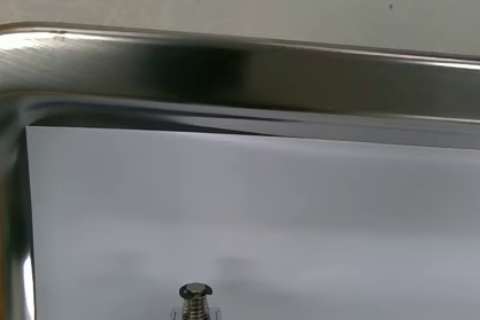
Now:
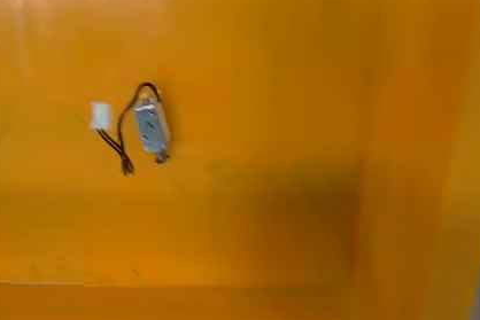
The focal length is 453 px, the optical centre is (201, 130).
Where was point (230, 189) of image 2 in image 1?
out of view
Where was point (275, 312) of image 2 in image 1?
out of view
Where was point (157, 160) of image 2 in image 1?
out of view
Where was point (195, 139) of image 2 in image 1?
out of view
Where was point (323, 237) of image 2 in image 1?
out of view
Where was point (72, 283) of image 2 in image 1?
out of view
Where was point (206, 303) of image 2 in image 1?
out of view
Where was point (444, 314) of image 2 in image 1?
out of view
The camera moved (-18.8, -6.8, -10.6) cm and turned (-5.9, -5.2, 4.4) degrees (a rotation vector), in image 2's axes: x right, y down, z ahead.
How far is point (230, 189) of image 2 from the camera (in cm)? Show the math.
In image 1: out of view, so can't triangulate
Depth by eye ≈ 21.3 cm
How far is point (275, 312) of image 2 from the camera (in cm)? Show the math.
In image 1: out of view, so can't triangulate
Depth by eye ≈ 21.6 cm
